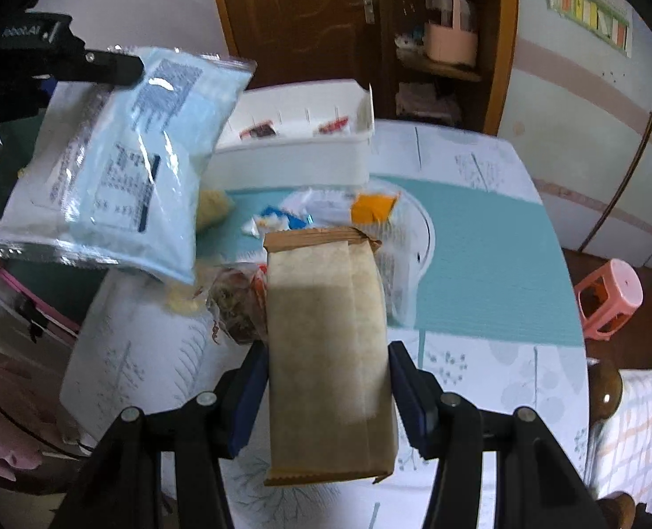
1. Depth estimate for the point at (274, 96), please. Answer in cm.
45.7
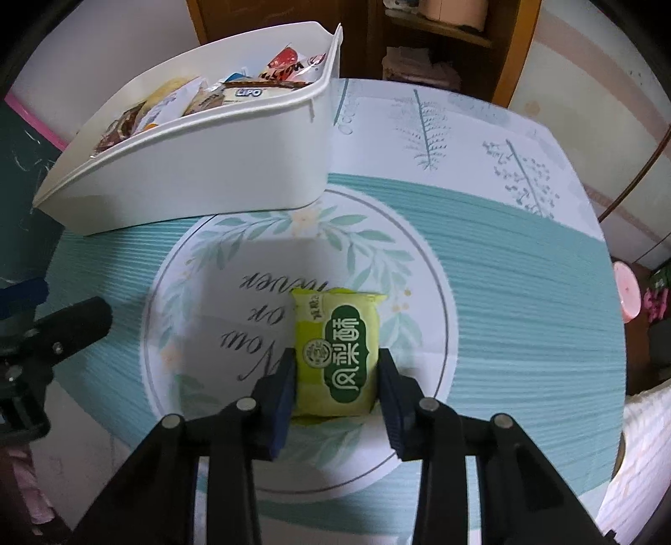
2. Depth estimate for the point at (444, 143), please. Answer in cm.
18.8
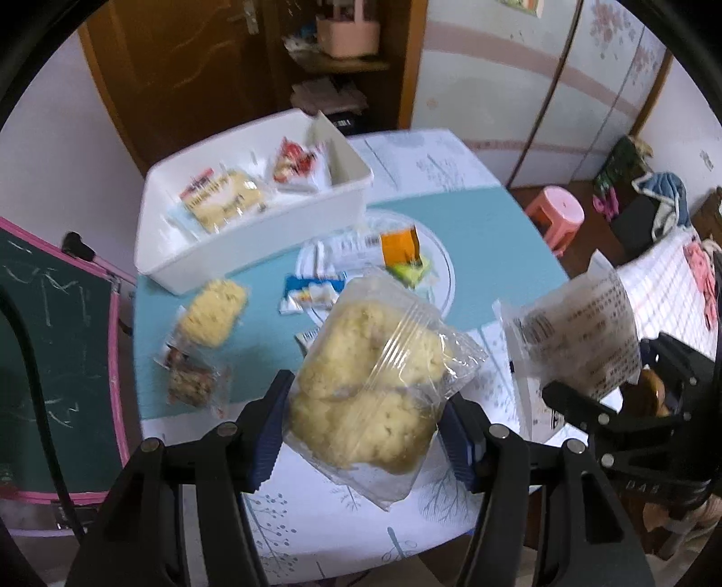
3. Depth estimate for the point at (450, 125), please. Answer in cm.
90.1
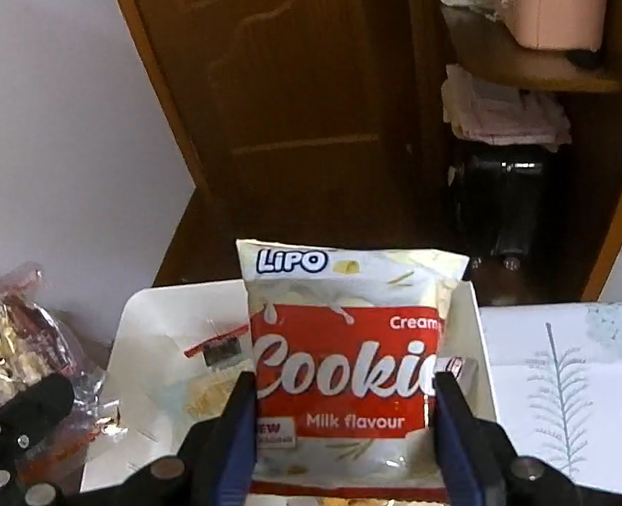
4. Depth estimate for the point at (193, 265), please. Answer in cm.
149.2
